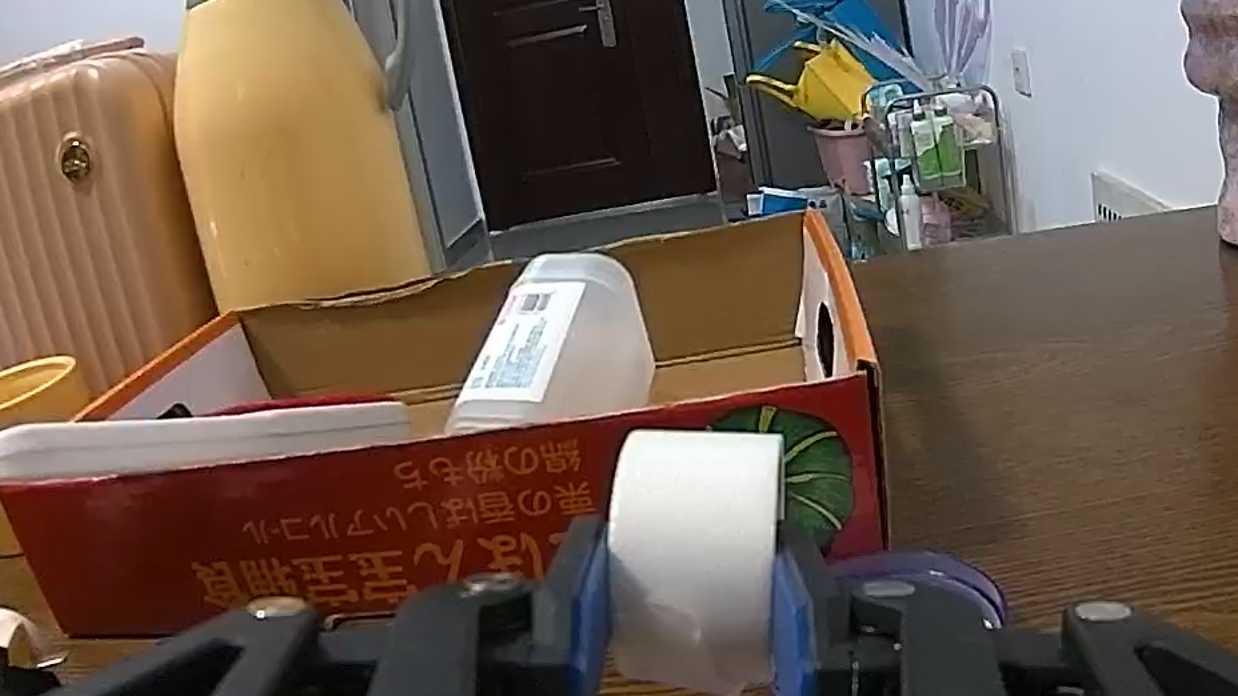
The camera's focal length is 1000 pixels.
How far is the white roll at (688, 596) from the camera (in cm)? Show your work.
True size ~ 3.7 cm
Opposite edges: (683, 687), (699, 433)
Apparent size = sqrt((699 - 683)**2 + (687 - 433)**2) = 255 px
Depth = focal length * true size / apparent size = 1000 * 3.7 / 255 = 14.5 cm
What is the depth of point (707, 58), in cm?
466.3
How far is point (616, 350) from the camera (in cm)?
33.5
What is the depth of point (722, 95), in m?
4.636
